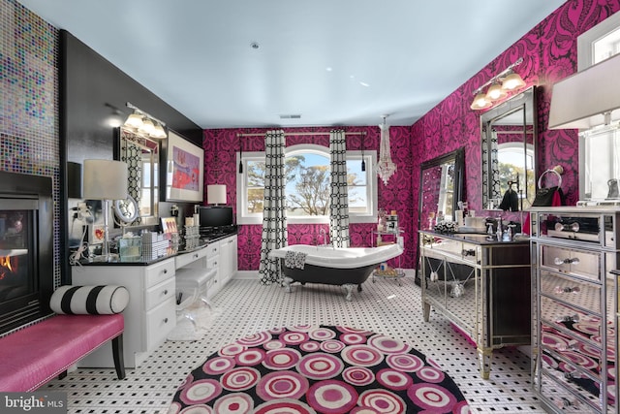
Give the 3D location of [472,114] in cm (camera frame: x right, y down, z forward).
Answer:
(188, -107, 321)

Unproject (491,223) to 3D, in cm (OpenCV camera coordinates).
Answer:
(161, 15, 245)

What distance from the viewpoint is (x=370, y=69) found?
296cm

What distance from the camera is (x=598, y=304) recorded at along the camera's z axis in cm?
139

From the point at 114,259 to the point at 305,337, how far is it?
1731 millimetres

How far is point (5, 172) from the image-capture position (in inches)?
73.1

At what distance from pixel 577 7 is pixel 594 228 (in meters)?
1.62

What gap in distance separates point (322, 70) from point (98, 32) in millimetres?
2008

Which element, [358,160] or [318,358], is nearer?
[318,358]

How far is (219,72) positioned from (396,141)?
333 cm

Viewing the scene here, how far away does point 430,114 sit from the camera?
4.27 meters

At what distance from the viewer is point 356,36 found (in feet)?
7.86

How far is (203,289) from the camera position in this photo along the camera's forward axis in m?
3.09

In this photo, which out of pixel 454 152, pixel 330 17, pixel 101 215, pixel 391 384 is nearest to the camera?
pixel 391 384

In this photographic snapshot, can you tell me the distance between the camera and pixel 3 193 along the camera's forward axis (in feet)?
6.05

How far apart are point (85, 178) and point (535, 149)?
3722mm

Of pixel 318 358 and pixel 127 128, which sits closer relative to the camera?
pixel 318 358

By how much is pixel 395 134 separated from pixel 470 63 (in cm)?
224

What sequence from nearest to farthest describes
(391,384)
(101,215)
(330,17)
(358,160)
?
(391,384) → (330,17) → (101,215) → (358,160)

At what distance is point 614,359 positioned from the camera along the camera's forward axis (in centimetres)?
131

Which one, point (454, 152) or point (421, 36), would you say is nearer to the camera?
point (421, 36)

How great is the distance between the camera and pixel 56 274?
7.36 feet

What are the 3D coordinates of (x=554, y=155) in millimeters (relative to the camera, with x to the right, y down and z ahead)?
(1883, -395, 2133)
